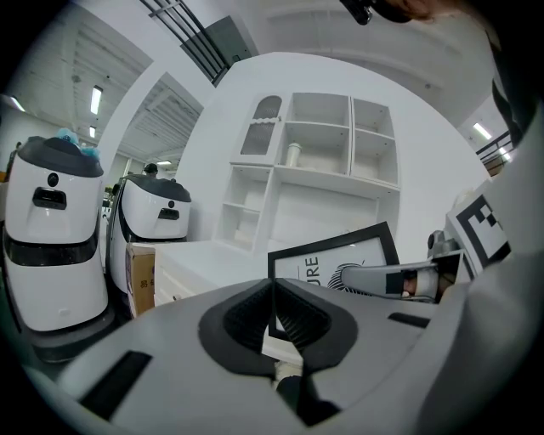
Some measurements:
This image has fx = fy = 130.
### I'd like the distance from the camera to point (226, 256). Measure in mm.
563

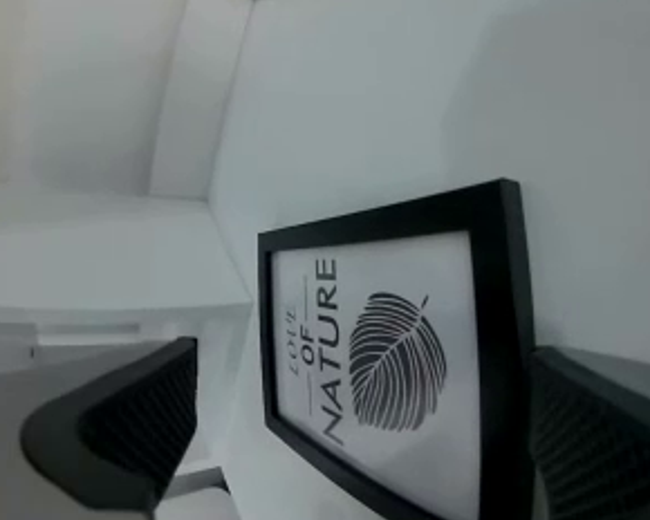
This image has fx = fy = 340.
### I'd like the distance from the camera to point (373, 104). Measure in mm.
172

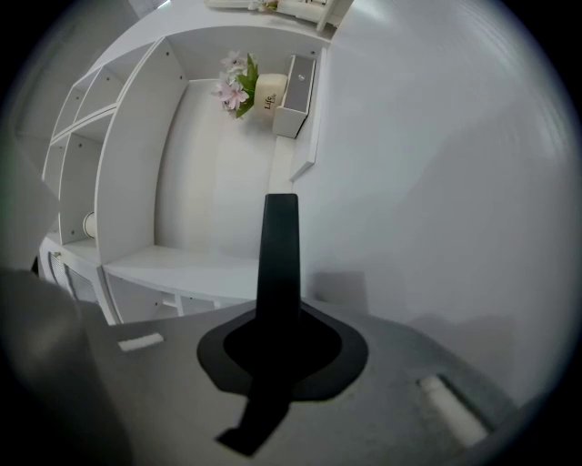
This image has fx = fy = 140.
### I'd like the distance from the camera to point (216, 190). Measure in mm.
437

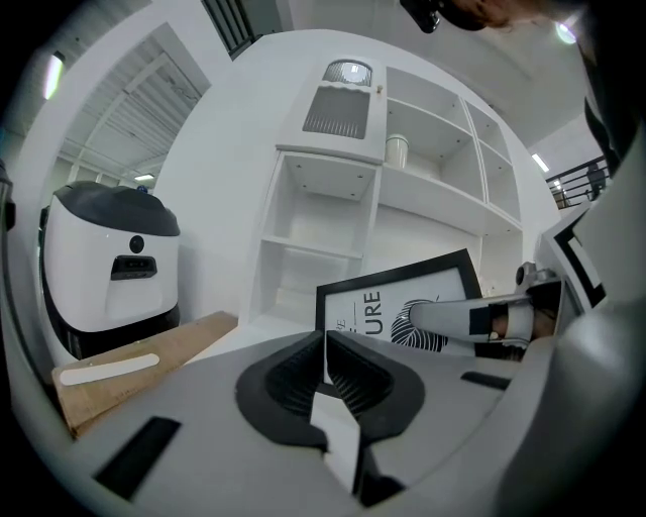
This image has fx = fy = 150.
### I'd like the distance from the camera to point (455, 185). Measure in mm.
489

